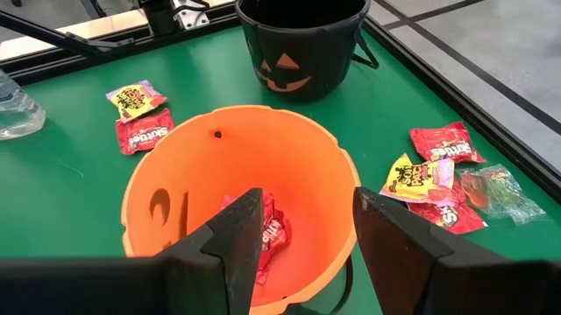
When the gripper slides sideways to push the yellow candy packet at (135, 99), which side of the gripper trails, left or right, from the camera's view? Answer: right
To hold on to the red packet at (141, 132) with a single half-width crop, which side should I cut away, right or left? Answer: right
